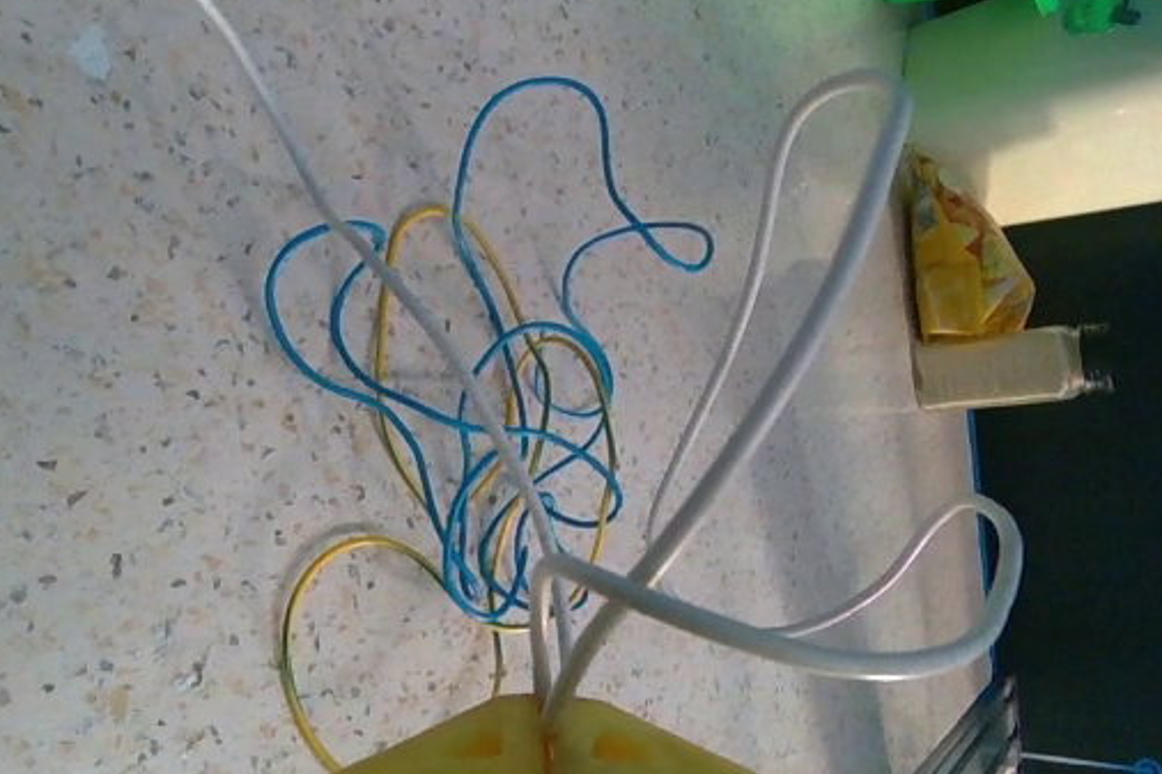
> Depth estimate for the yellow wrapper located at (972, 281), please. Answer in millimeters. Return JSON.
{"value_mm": 526}
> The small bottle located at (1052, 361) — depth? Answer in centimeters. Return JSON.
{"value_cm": 51.3}
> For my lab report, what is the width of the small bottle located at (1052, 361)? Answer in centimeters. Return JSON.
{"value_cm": 4.1}
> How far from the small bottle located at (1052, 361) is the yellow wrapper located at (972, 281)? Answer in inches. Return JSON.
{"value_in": 2.5}
